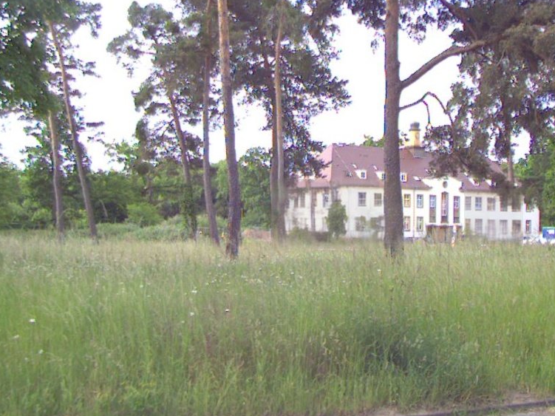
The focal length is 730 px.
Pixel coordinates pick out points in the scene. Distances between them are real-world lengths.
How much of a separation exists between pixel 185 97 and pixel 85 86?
30.9 feet

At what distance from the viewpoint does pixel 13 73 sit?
18.3 m

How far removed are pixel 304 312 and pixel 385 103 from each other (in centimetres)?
1219

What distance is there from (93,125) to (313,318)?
51.5 m

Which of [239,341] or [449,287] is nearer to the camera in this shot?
[239,341]

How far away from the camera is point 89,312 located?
21.3 feet

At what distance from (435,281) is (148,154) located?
5693cm

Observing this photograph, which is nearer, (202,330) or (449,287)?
(202,330)

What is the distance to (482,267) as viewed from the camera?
8251 mm

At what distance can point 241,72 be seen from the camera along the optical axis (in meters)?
50.8

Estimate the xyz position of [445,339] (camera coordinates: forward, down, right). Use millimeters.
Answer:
(6410, 1109, 1461)

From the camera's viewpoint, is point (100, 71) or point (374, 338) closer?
point (374, 338)

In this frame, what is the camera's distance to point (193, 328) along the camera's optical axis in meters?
6.04

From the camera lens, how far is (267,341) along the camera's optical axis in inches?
235

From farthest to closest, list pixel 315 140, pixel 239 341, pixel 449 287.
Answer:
pixel 315 140
pixel 449 287
pixel 239 341

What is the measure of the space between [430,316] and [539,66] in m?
7.60

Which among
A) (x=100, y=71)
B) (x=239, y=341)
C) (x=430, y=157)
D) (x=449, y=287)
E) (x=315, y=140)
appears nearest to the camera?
(x=239, y=341)

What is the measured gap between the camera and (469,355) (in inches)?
253

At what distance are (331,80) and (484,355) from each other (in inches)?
2006

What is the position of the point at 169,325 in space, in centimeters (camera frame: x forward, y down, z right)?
(599, 94, -90)

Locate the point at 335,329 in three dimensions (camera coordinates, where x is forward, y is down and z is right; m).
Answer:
(6.51, 1.05, 0.51)

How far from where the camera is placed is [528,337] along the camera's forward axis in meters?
7.36

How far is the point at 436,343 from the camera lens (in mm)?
6325
